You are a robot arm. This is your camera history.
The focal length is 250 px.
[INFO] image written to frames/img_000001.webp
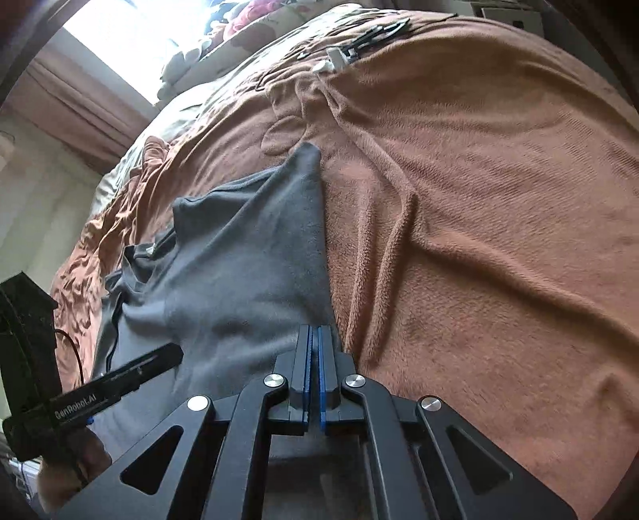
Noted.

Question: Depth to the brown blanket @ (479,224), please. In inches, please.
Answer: around 3.8 inches

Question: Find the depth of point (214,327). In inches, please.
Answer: around 6.2 inches

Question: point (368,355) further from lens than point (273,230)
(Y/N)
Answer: N

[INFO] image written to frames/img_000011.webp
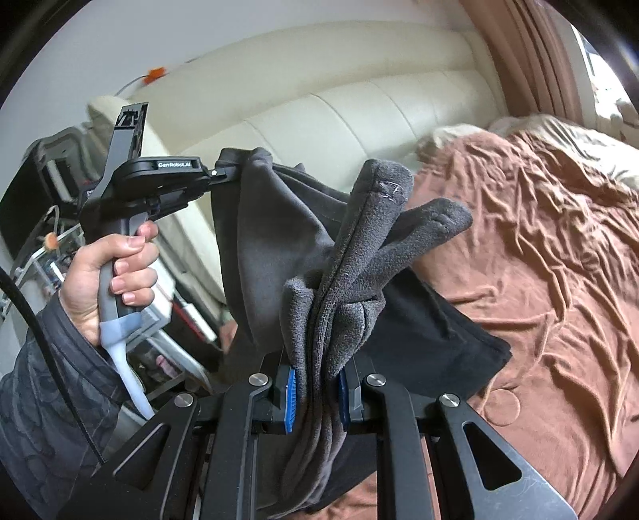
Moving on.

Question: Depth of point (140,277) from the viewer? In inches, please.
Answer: around 6.6 inches

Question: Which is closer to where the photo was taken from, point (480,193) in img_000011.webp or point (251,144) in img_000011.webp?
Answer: point (480,193) in img_000011.webp

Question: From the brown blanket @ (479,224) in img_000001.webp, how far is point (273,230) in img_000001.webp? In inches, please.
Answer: around 4.8 inches

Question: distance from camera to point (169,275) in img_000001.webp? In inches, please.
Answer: around 9.2 inches

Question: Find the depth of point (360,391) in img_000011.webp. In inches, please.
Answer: around 2.8 inches

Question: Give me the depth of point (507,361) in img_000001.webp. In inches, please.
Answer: around 2.7 inches

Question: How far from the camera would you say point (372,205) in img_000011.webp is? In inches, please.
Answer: around 3.1 inches

